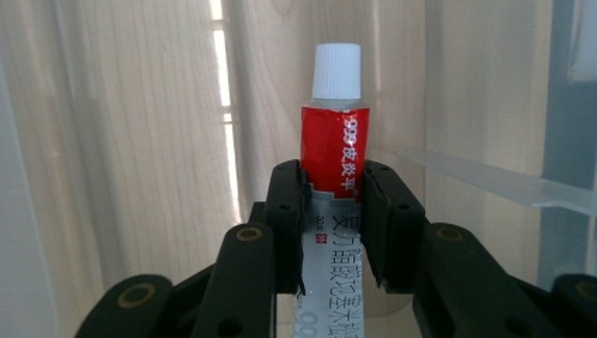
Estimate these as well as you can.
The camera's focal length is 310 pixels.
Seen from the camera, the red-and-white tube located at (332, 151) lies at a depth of 9.5 centimeters.
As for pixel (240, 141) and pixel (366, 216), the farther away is pixel (240, 141).
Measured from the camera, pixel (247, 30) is 14.7 centimeters away.
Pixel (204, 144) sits 15.6 centimeters from the camera.
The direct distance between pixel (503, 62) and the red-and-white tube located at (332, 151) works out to 12.1 centimeters.
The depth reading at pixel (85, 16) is 14.3 centimeters.
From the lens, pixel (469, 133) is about 16.0 centimeters away.
